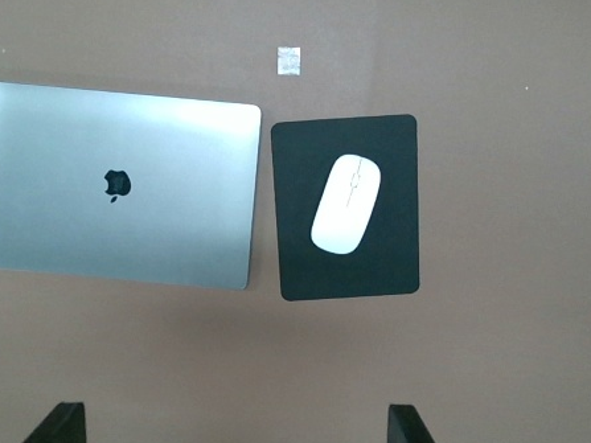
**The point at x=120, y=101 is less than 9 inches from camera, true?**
Nope

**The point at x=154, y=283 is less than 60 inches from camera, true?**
Yep

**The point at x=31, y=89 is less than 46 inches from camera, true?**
Yep

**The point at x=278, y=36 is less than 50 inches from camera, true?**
Yep

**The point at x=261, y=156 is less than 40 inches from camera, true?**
Yep

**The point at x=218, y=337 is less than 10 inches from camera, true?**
Nope

